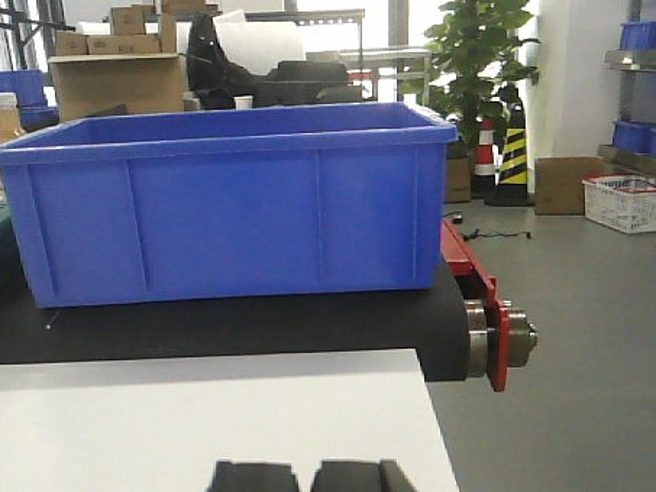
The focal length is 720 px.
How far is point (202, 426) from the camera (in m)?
0.61
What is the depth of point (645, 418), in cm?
199.1
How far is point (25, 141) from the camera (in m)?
0.81
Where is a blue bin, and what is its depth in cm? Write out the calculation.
Pixel: (293, 198)
Edge pixels: (12, 214), (442, 192)
Apparent size = √((442 - 12)² + (214 - 192)²) = 431 px
Real size ≈ 44.4 cm
Distance = focal length × real size / apparent size = 720 × 44.4 / 431 = 74.2 cm
